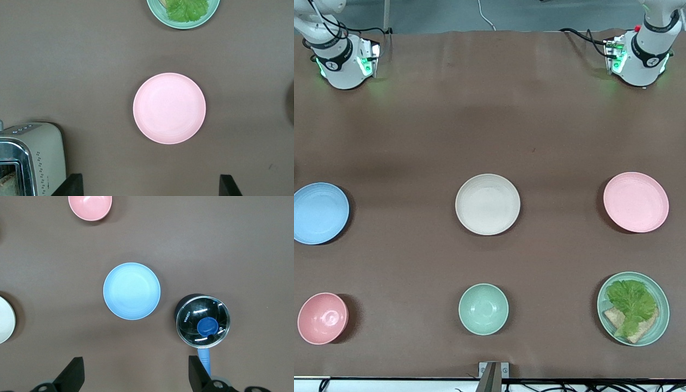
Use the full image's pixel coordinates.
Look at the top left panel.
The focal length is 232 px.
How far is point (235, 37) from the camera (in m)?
0.636
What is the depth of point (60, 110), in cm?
64.5
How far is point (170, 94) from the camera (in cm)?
64.4
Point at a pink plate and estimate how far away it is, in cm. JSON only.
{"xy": [168, 108], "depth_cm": 64.9}
